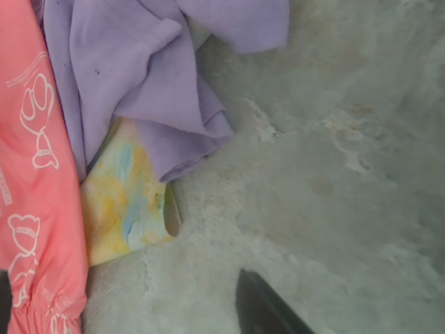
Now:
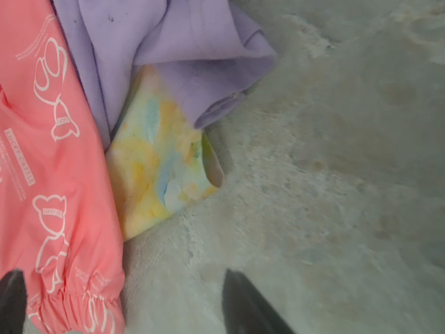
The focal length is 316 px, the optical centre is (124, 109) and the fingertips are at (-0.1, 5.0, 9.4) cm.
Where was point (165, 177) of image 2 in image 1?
[130, 218]
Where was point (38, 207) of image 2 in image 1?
[12, 225]
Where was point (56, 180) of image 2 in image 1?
[32, 203]
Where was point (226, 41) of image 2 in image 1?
[191, 119]
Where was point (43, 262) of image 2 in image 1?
[12, 278]
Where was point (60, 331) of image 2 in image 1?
out of view
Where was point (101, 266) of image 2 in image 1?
[66, 287]
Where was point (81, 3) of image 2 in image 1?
[72, 50]
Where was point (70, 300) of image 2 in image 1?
[33, 315]
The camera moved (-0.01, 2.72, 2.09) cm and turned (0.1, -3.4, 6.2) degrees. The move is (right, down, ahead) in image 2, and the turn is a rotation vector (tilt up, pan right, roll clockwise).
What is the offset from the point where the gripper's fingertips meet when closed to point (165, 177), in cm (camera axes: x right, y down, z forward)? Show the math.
In image 1: (130, 218)
Lens distortion: small, but non-square pixels can throw off triangulation
Estimated depth ≈ 17.3 cm
Right of the camera ≈ 2.2 cm
Down from the camera ≈ 3.5 cm
From the fingertips = (right, down, depth) - fingertips = (2.2, 3.5, 17.3) - (-0.1, 5.0, 9.4) = (2.3, -1.5, 7.9) cm
Is that point where the fingertips would close? no
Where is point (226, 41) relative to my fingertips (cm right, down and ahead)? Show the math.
In image 1: (191, 119)
Lens distortion: small
Without the rotation = (191, 119) rotated by (-0.1, 3.4, -6.2) degrees = (212, 111)
Shift in y = 111 - 41 = 70 px
Pixels from centre = 111 - 109 = 2 px
Depth = (focal length * move down - pixels from centre * move ahead) / shift = (316 * 2.72 - 2 * 2.09) / 70 = (859.52 - 4.18) / 70 = 855.34 / 70 = 12.2 cm
Right of the camera = (x - centre x) * depth / focal length = (226 - 124) * 12.2 / 316 = 3.9 cm
Down from the camera = (y - centre y) * depth / focal length = (41 - 109) * 12.2 / 316 = -2.6 cm
From the fingertips = (right, down, depth) - fingertips = (3.9, -2.6, 12.2) - (-0.1, 5.0, 9.4) = (4.0, -7.6, 2.8) cm
Is that point where the fingertips would close? no
